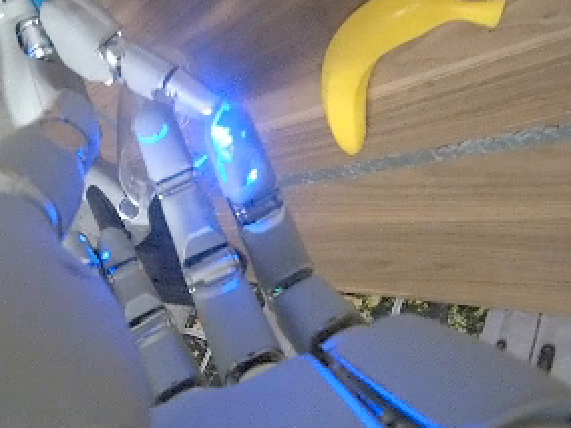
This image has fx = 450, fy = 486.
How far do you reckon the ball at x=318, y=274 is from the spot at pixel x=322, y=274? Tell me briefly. I can't find the ball in this picture.
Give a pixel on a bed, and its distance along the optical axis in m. I can't find the bed in this picture.
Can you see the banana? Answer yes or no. yes
